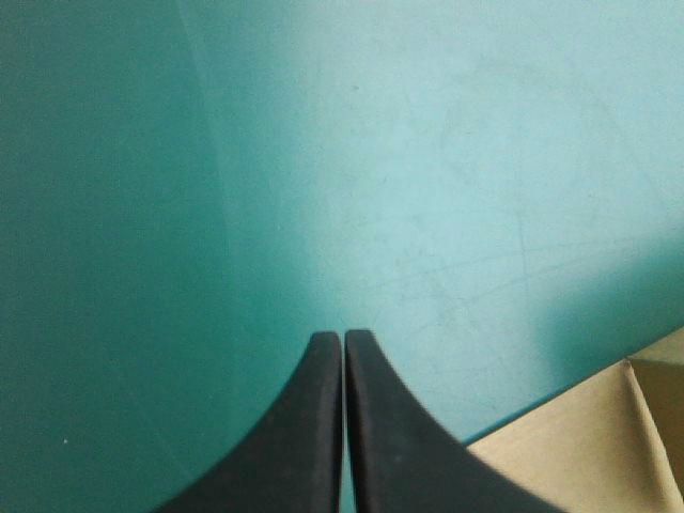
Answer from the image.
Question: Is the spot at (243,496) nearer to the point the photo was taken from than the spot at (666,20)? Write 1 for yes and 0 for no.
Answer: 1

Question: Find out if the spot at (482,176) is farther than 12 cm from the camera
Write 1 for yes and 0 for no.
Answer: 1

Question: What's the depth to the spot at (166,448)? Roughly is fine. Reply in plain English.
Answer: Close to 26 cm.

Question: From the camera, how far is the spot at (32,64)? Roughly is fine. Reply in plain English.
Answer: Around 28 cm.

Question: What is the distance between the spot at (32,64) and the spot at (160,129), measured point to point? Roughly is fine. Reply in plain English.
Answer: It's about 7 cm.

